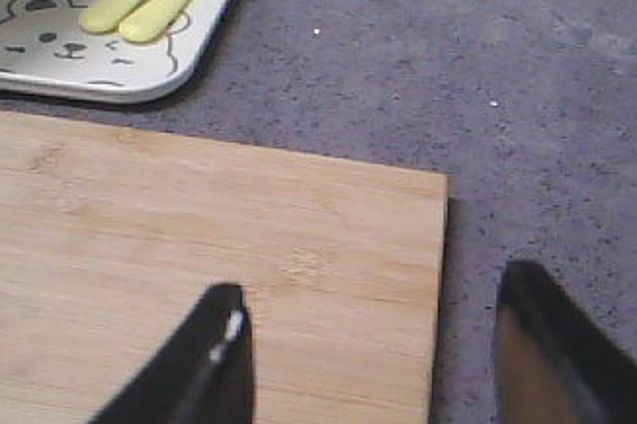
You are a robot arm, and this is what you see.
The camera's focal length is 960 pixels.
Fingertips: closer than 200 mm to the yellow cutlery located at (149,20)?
nope
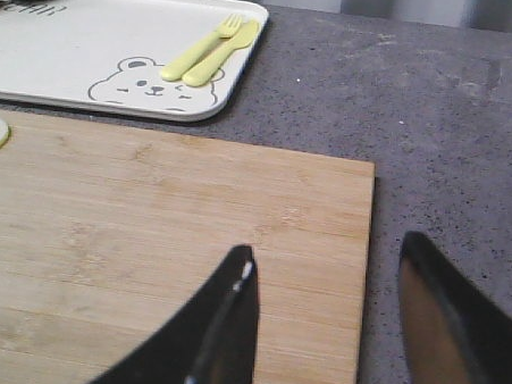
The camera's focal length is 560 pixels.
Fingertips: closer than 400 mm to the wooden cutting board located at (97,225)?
yep
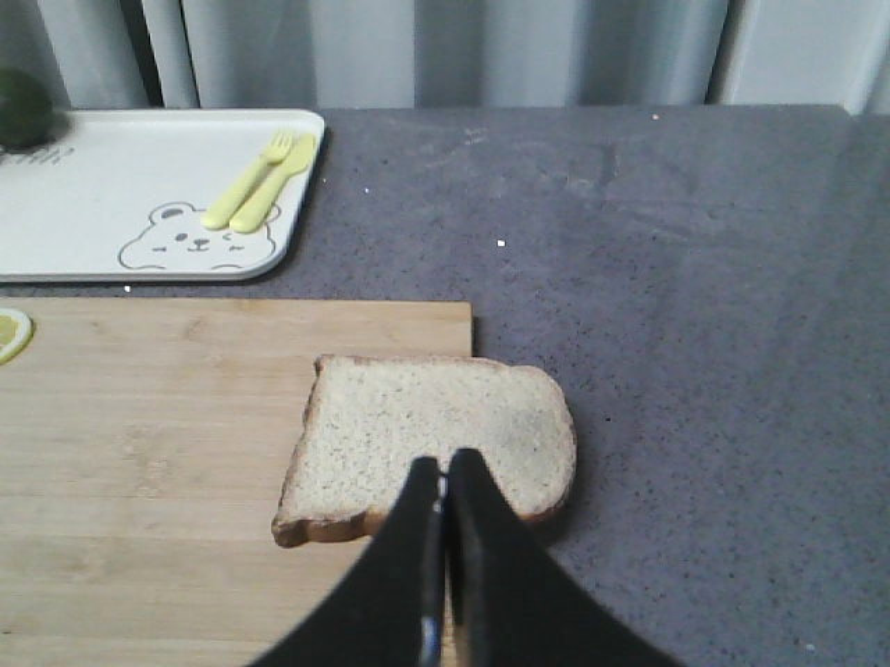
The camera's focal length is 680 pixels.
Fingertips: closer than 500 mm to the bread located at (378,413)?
yep
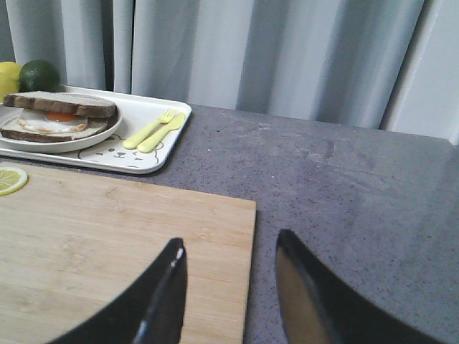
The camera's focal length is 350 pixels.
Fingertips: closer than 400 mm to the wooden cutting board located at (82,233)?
yep
